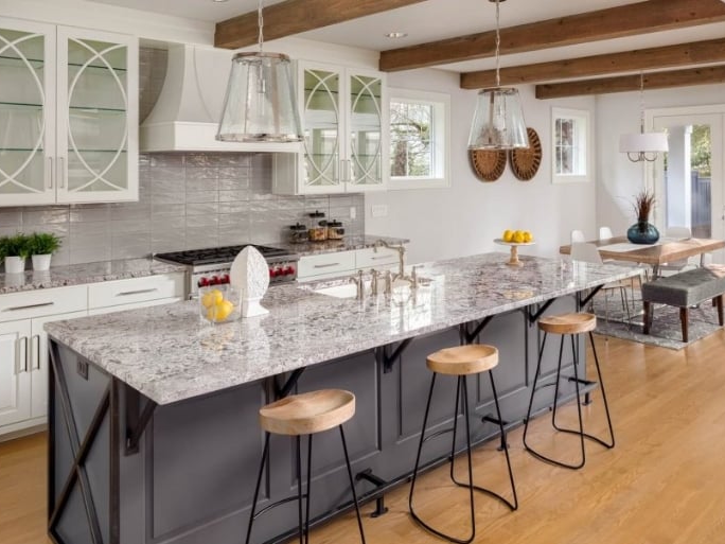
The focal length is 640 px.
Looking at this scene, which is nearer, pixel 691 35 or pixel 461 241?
pixel 691 35

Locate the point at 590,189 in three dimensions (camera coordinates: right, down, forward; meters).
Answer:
(3.20, -1.16, 8.95)

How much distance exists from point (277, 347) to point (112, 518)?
75 centimetres

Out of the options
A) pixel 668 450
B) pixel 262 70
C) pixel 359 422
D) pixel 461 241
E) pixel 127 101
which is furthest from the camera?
pixel 461 241

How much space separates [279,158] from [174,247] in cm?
108

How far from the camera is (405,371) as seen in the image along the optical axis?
2994 mm

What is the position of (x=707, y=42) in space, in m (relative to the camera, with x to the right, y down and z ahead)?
(2.85, -1.89, 5.26)

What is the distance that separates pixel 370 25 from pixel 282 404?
328 cm

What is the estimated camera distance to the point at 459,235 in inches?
274

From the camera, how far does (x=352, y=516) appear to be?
278cm

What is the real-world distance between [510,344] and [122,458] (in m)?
2.19

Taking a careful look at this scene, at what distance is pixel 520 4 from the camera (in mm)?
4054

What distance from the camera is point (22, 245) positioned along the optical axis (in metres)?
3.85

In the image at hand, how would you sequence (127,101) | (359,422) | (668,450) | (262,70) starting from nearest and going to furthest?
(262,70) → (359,422) → (668,450) → (127,101)

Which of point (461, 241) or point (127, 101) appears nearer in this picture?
point (127, 101)

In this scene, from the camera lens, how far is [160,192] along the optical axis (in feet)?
15.1

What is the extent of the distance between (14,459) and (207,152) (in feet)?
7.64

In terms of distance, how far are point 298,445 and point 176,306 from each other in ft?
3.17

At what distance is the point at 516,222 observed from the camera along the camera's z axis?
25.1ft

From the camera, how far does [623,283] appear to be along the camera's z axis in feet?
24.6

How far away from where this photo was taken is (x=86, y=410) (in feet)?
7.83

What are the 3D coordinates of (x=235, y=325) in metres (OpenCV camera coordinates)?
(-0.50, 0.21, 2.58)

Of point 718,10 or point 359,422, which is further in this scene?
point 718,10
